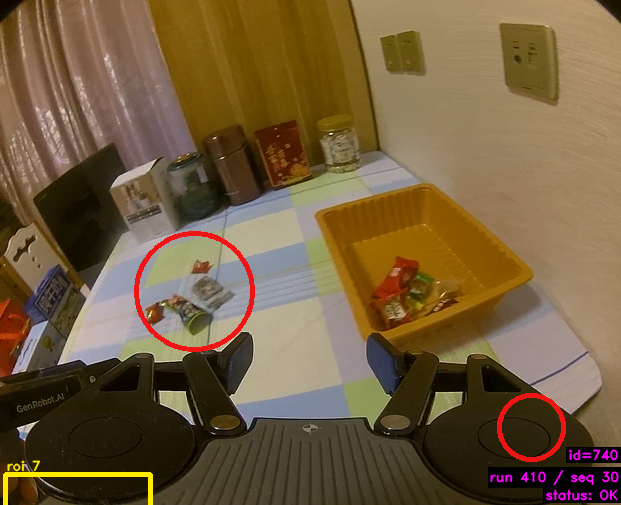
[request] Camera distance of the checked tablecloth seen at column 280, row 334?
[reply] 37 cm
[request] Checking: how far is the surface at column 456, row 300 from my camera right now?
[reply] 34 cm
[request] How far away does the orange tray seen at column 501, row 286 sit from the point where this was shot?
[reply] 26 cm
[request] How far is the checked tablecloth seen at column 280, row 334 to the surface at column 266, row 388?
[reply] 8 cm
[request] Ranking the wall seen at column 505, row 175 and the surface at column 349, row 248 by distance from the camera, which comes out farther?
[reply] the surface at column 349, row 248
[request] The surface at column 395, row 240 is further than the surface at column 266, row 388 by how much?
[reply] 15 cm
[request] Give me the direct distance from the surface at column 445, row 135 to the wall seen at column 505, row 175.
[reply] 16 cm
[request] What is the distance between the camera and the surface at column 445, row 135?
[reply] 44 cm
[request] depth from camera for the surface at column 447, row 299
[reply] 33 cm
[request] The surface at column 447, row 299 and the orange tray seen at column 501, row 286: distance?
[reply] 8 cm
